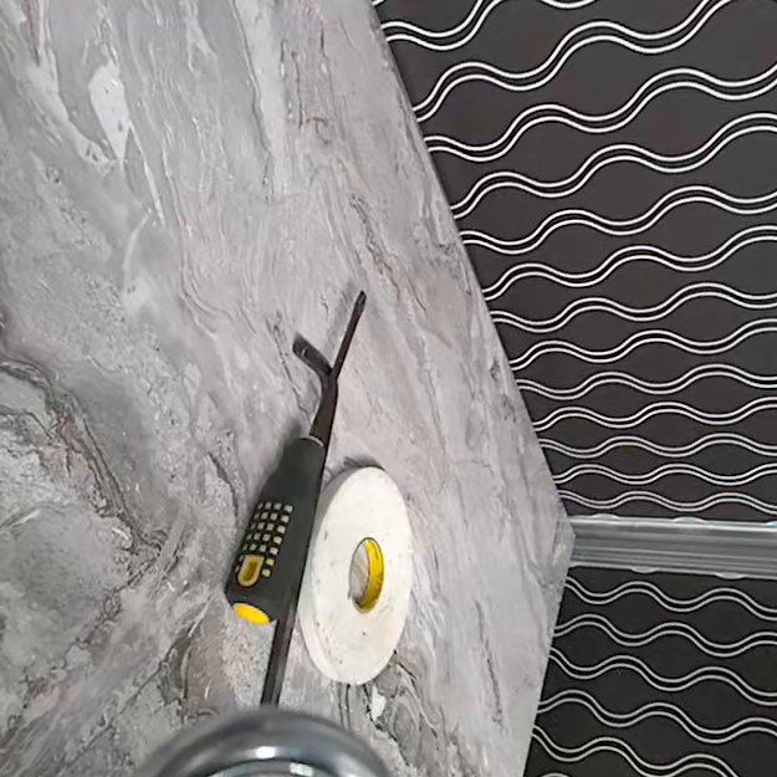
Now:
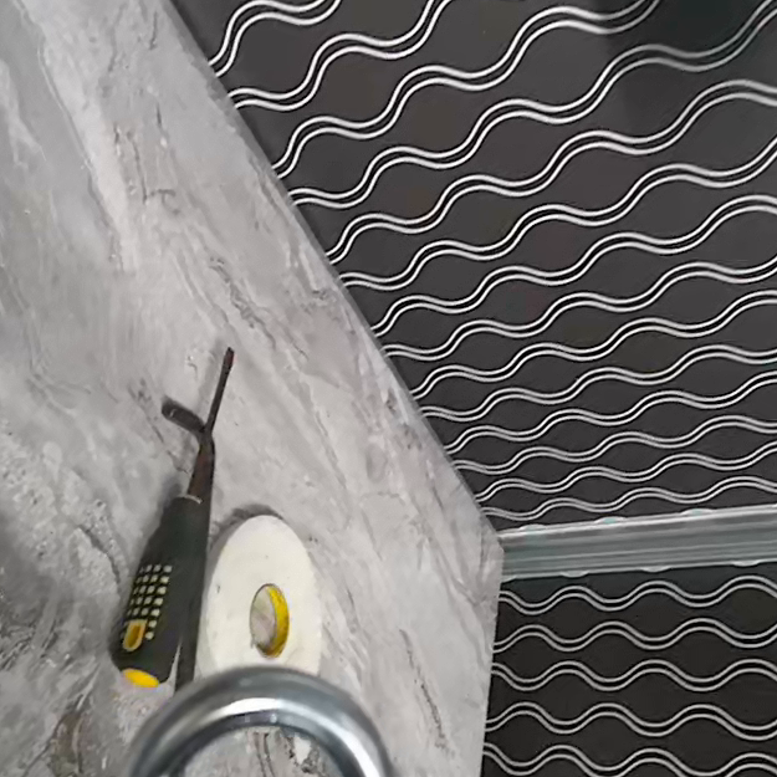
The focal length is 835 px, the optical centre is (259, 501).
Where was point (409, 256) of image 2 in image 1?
[537, 221]
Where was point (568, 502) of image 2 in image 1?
[649, 496]
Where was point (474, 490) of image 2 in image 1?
[554, 471]
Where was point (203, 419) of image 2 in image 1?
[330, 362]
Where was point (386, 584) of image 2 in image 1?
[468, 553]
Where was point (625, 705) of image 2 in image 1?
[682, 707]
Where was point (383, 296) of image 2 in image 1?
[501, 259]
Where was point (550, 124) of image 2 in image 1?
[719, 100]
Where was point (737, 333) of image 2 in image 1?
out of view
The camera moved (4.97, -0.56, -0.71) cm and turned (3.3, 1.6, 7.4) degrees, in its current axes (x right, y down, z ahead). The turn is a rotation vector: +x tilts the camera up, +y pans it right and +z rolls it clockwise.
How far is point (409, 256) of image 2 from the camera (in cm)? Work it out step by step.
Match in image 1: (537, 221)
Lens distortion: small, but non-square pixels can throw off triangulation
Depth by eye ≈ 65.0 cm
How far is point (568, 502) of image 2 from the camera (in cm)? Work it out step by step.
Match in image 1: (649, 496)
Lens distortion: small
With the camera's turn undone = (649, 496) rotated by (-3.3, -1.6, -7.4) degrees = (620, 496)
Shift in x = 620 - 568 = 52 px
Pixels from centre = 620 - 259 = 361 px
Depth = (focal length * move right - pixels from centre * move ahead) / shift = (835 * 4.97 - 361 * (-0.71)) / 52 = (4149.95 - (-256.31)) / 52 = 4406.26 / 52 = 84.7 cm
